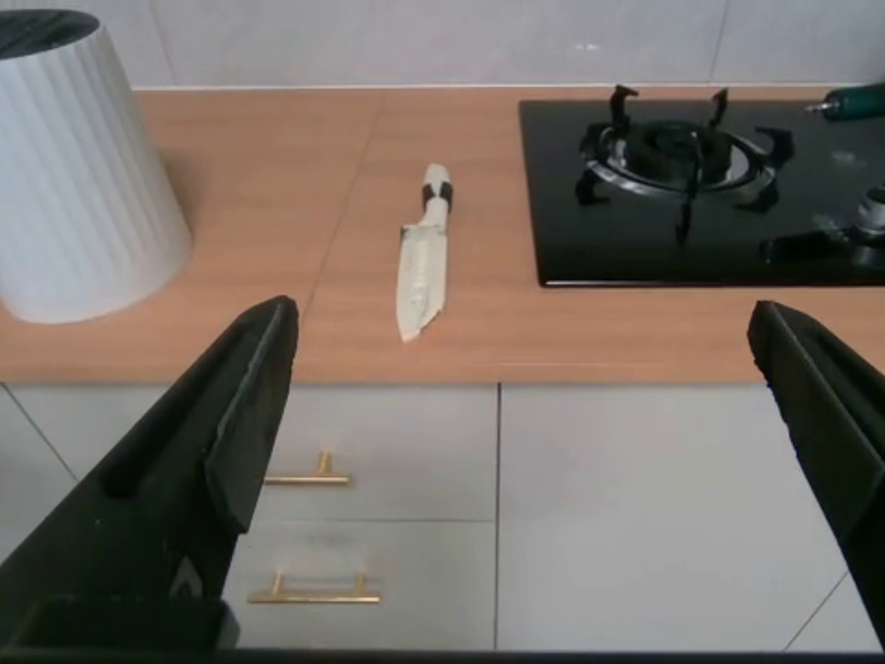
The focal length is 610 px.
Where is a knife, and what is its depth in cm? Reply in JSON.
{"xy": [423, 237], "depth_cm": 51.5}
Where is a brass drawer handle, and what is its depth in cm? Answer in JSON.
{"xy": [275, 596], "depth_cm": 65.9}
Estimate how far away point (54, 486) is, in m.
0.549
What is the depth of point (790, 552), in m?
0.623
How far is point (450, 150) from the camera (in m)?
0.677
